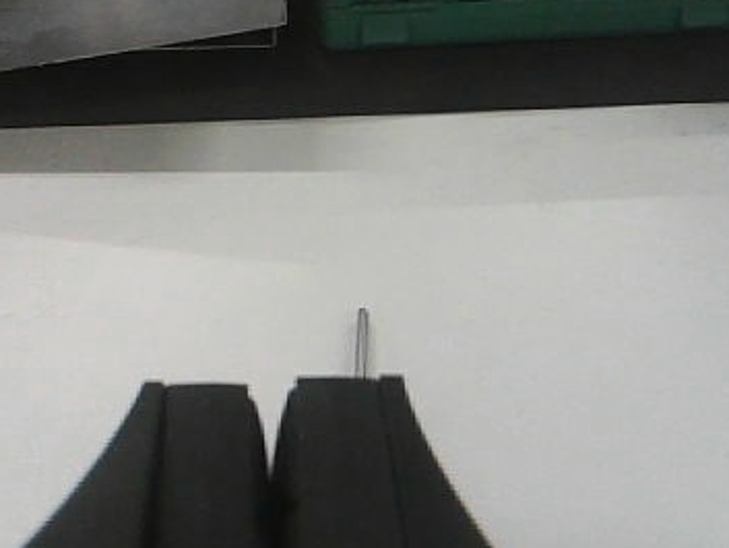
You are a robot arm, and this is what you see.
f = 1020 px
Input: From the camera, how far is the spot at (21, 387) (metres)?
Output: ~0.473 metres
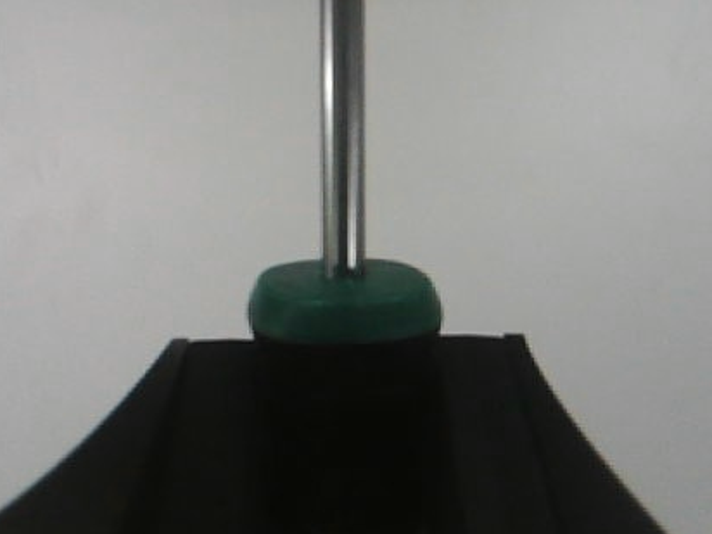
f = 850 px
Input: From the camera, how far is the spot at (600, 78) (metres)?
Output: ~0.406 metres
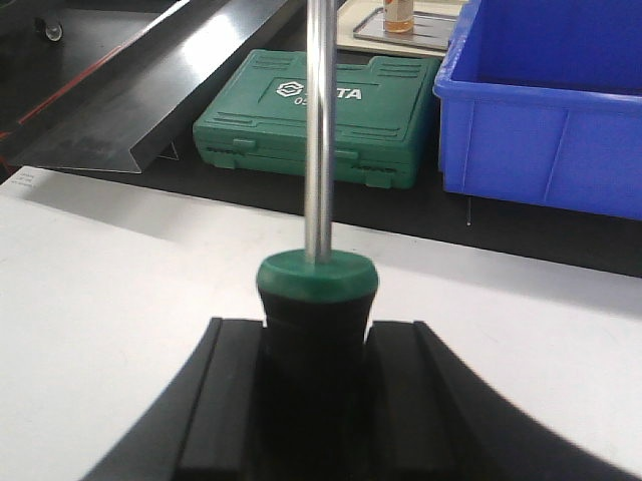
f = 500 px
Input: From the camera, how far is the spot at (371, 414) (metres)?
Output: ~0.093 metres
